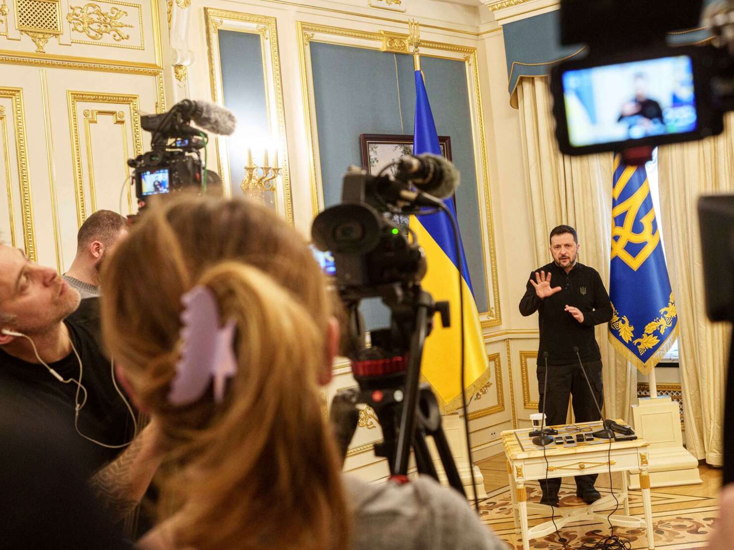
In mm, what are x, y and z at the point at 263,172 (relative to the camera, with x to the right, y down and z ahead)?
(-619, -615, 4611)

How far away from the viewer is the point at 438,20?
5.62 m

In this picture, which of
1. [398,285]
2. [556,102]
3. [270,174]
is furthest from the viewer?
[270,174]

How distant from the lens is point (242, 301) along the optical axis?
28.9 inches

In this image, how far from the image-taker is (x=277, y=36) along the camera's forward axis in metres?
4.82

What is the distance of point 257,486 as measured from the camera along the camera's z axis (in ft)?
2.46

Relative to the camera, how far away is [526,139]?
18.1 ft

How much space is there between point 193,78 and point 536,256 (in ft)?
8.85

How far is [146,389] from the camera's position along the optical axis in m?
0.79

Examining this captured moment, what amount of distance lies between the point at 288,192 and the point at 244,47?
0.91 m

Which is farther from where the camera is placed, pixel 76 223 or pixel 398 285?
pixel 76 223

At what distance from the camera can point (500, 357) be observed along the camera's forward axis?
18.9 ft

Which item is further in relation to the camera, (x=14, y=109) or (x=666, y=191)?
(x=666, y=191)

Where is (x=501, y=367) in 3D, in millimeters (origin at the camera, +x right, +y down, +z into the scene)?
(1029, 704, 5762)

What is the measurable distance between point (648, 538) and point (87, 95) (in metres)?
3.58

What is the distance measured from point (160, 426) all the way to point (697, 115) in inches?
24.8

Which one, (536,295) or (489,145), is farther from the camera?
(489,145)

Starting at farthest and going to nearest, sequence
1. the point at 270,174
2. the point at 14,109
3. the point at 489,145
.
the point at 489,145 → the point at 270,174 → the point at 14,109

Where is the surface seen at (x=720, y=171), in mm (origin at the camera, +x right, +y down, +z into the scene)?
(2221, -650, 4658)

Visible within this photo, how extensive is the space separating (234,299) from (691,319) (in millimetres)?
4662

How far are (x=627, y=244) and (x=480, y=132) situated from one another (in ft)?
5.25

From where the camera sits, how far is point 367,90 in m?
5.21

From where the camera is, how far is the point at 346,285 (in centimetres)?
137
